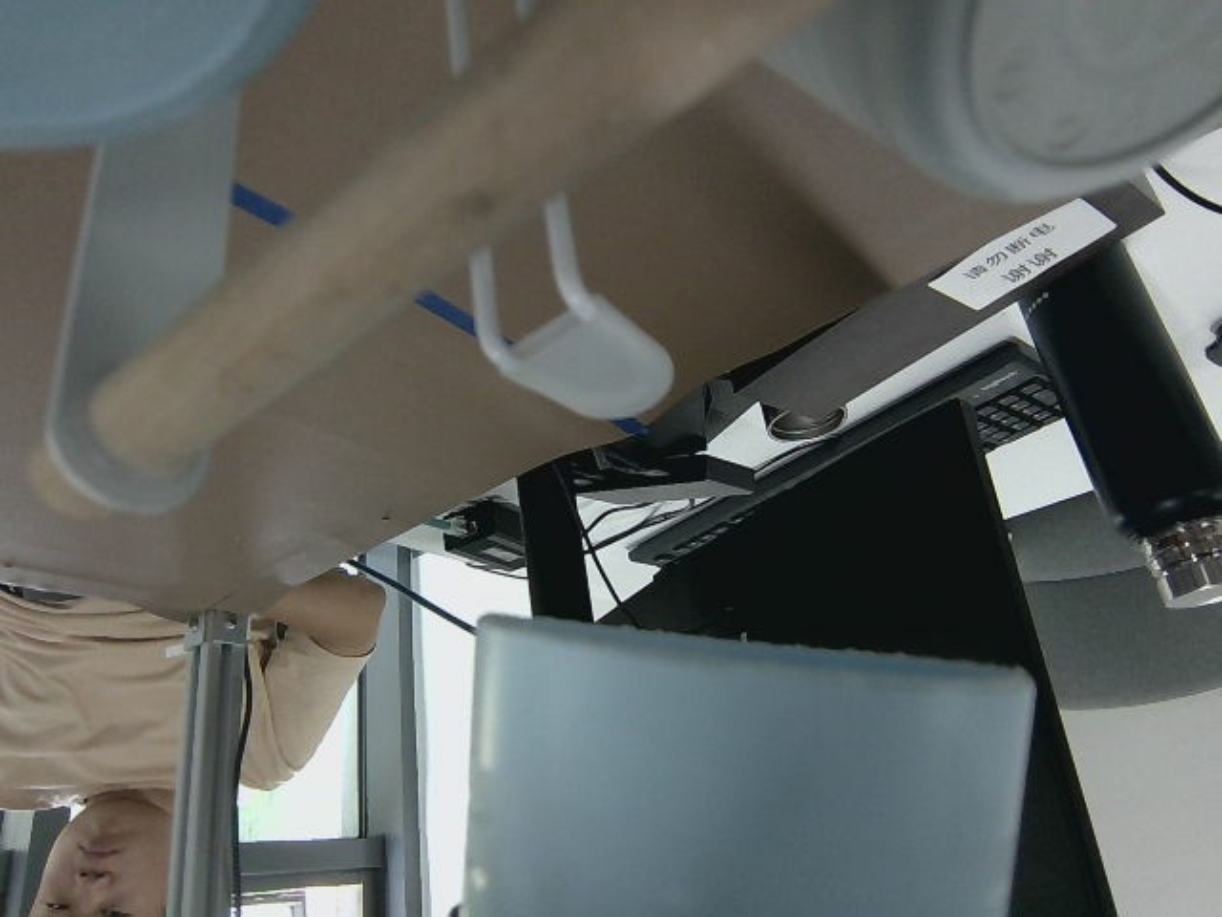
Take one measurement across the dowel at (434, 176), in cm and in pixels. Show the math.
Real size ≈ 1.1 cm
Opposite edges: (406, 136), (483, 245)
Size in the image = √((483 − 406)² + (245 − 136)²) = 133 px
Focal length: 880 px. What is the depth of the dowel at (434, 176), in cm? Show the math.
Depth = focal length × real size ÷ size in the image = 880 × 1.1 ÷ 133 = 7.3 cm
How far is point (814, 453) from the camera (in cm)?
77.4
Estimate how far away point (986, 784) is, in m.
0.10
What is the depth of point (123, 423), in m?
0.10
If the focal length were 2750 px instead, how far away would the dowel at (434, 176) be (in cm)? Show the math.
Depth = focal length × real size ÷ size in the image = 2750 × 1.1 ÷ 133 = 22.7 cm
